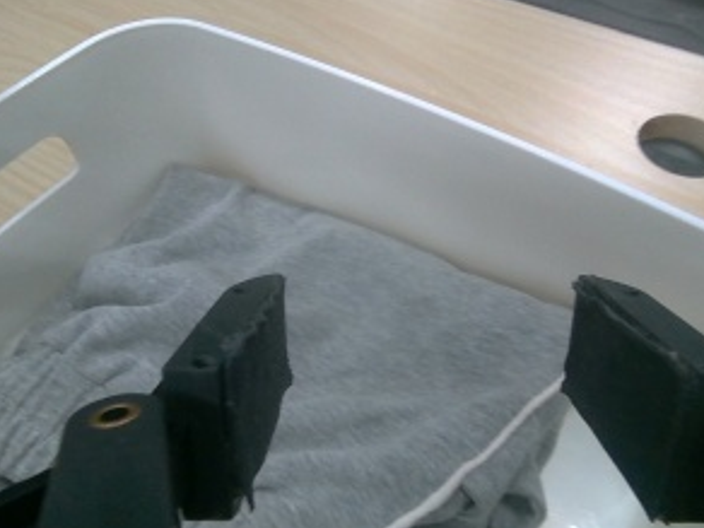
| the spot at pixel (276, 148) distance from viewpoint | 24.3 cm |
| farther from lens, the spot at pixel (599, 394) or the spot at pixel (613, 155) | The spot at pixel (613, 155) |
| the spot at pixel (613, 473) z-depth | 19.3 cm |
| the spot at pixel (526, 353) z distance from camera | 17.1 cm |
